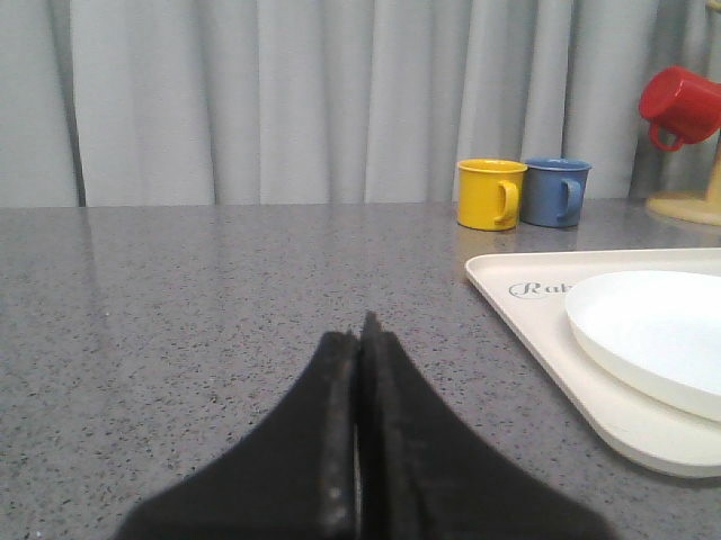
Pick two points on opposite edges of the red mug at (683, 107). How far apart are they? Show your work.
True size ≈ 9.3 cm
Edges: (667, 67), (697, 141)
Size in the image = sqrt((697 - 667)^2 + (141 - 67)^2) = 80 px
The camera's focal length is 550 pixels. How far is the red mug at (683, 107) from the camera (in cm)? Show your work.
Distance from the camera = focal length * true size / size in the image = 550 * 9.3 / 80 = 63.9 cm
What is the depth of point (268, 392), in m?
0.302
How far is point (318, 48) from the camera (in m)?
0.663
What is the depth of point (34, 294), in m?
0.428
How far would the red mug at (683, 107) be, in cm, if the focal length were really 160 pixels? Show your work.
Distance from the camera = focal length * true size / size in the image = 160 * 9.3 / 80 = 18.6 cm
